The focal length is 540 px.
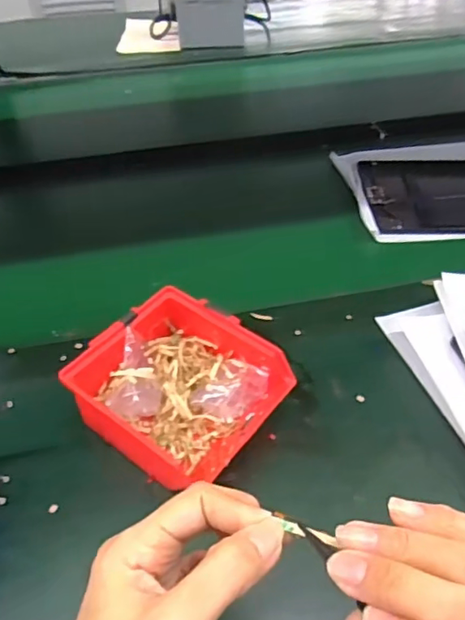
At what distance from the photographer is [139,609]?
0.198m

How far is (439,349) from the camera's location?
0.460m

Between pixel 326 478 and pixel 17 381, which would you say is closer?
pixel 326 478

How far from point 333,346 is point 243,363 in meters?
0.108

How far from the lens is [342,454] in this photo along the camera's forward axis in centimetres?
42.4

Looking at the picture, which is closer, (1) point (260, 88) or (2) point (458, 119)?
(2) point (458, 119)

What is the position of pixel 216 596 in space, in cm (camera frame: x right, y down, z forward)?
(-0.6, 10.1, 19.0)

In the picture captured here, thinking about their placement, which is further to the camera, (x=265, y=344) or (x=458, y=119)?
(x=458, y=119)

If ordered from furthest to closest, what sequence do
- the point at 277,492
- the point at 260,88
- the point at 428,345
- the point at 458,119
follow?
the point at 260,88 > the point at 458,119 > the point at 428,345 > the point at 277,492

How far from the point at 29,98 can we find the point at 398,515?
3.267 feet

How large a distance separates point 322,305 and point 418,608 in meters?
0.365

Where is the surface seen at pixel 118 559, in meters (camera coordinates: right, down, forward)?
(-0.046, 0.099, 0.214)

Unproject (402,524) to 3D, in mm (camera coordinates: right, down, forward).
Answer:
(64, 81, 202)

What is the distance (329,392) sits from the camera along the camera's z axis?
460 mm

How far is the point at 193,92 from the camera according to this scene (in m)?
1.176

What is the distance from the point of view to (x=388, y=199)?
0.661 meters

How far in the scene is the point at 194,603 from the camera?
0.190 m

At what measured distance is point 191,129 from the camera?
1244mm

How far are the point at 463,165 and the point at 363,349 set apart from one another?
0.368m

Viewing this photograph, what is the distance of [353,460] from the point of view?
42.0cm

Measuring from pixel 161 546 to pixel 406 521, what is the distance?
0.099 meters

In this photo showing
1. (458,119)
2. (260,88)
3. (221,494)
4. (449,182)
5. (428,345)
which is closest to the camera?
(221,494)
